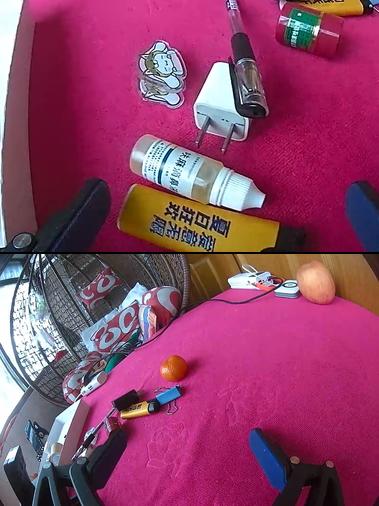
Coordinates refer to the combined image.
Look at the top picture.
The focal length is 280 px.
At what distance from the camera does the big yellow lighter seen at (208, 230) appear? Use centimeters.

10.4

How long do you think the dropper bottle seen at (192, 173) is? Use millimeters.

60

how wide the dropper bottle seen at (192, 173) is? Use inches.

0.8

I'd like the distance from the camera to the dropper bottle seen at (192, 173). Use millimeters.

112

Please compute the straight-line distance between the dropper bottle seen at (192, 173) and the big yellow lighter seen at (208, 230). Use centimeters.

2.4

